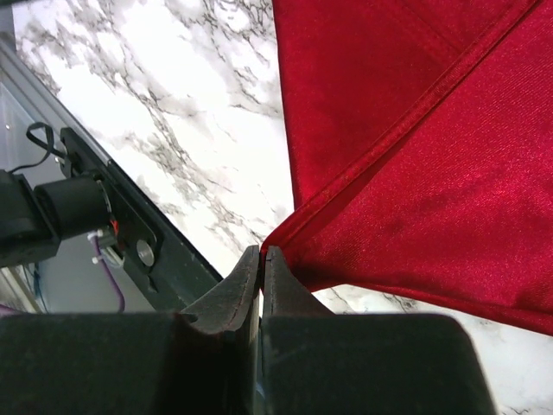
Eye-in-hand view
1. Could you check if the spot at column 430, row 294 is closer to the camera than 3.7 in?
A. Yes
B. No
B. No
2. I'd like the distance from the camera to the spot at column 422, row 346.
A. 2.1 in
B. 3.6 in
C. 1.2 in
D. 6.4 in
C. 1.2 in
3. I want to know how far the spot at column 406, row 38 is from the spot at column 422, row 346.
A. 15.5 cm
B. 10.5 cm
A. 15.5 cm
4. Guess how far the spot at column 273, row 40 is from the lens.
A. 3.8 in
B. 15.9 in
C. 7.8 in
C. 7.8 in
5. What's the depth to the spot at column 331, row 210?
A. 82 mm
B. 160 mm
B. 160 mm
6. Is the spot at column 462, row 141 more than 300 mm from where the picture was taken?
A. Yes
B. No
B. No
